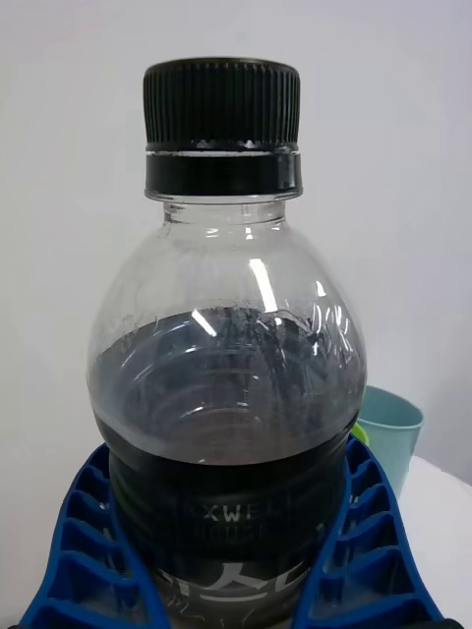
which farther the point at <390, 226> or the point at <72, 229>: The point at <390, 226>.
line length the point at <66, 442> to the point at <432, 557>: 0.59 m.
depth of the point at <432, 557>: 0.61 m.
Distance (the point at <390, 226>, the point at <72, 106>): 0.52 m.
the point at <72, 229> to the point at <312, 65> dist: 0.36 m.
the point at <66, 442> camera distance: 0.41 m.
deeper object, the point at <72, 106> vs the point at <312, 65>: The point at <312, 65>.
